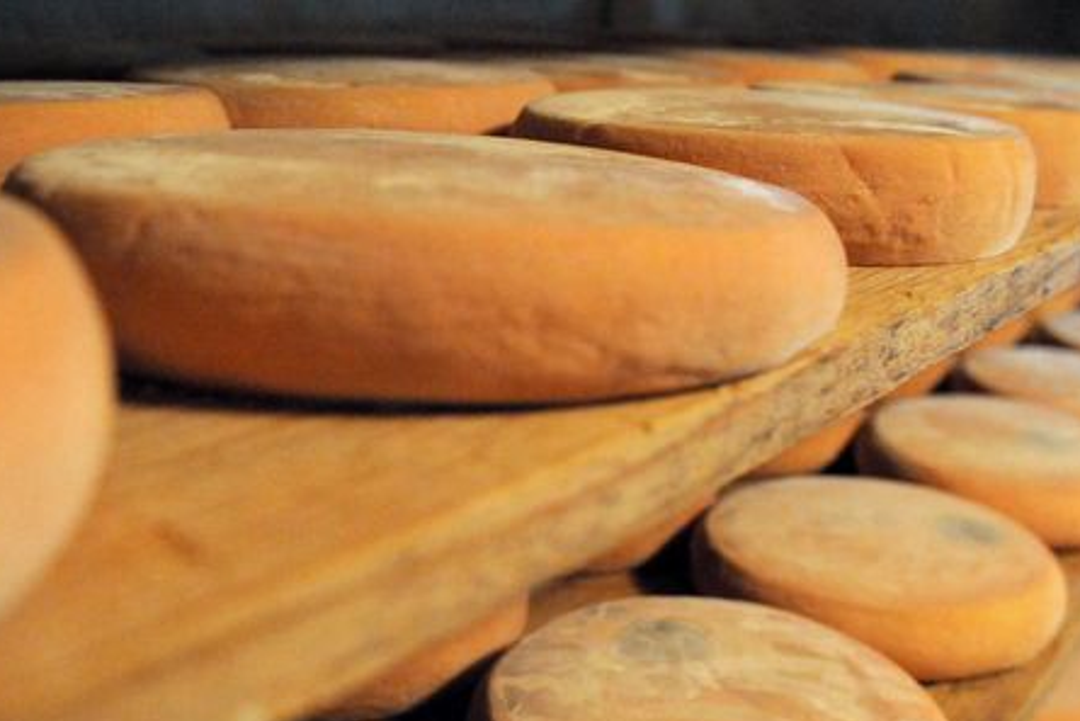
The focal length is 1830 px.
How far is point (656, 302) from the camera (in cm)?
72.0
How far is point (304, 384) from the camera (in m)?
0.714
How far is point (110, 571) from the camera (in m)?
0.603
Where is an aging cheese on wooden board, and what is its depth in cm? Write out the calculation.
Position in the image: (440, 263)
Opposite edges: (10, 183), (840, 292)
Size in pixels = sqrt((840 - 10)^2 + (292 - 183)^2) = 837 px
True size ≈ 32.5 cm
Depth = focal length * true size / size in pixels = 1830 * 32.5 / 837 = 71.1 cm
